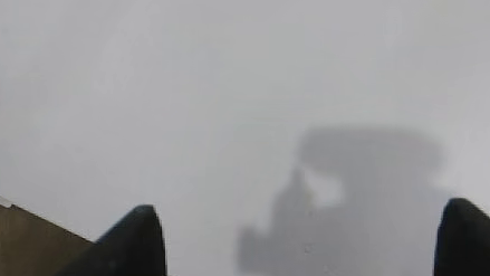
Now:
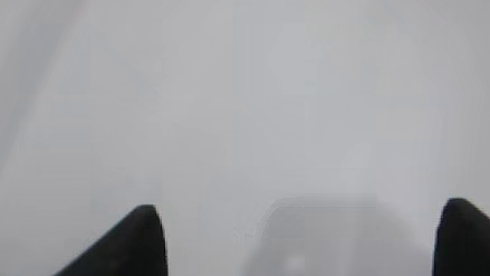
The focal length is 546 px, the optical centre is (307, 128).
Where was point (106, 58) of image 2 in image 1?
[173, 21]
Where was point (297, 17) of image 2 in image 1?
[377, 9]
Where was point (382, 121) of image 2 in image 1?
[449, 143]
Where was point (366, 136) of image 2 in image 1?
[430, 157]
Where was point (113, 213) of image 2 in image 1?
[159, 188]
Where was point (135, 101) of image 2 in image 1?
[196, 73]
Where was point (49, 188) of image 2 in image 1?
[100, 149]
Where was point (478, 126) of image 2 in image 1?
out of view
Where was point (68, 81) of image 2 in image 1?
[132, 38]
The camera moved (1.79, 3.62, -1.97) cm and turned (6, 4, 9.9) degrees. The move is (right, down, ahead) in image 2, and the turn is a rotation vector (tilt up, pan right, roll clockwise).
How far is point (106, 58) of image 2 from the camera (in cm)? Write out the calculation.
Match in image 1: (173, 21)
Lens distortion: small
With the camera's turn undone = (173, 21) rotated by (-6, -4, -9.9) degrees = (122, 106)
Shift in y = 106 - 58 = 48 px
Pixels from centre = 106 - 128 = -22 px
Depth = (focal length · move down - pixels from centre · move ahead) / shift = (546 · 3.62 - (-22) · (-1.97)) / 48 = (1976.52 - 43.34) / 48 = 1933.18 / 48 = 40.3 cm
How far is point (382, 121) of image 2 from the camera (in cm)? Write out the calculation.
Match in image 1: (449, 143)
Lens distortion: small
With the camera's turn undone = (449, 143) rotated by (-6, -4, -9.9) degrees = (415, 178)
Shift in y = 178 - 121 = 57 px
Pixels from centre = 178 - 128 = 50 px
Depth = (focal length · move down - pixels from centre · move ahead) / shift = (546 · 3.62 - 50 · (-1.97)) / 57 = (1976.52 - (-98.5)) / 57 = 2075.02 / 57 = 36.4 cm
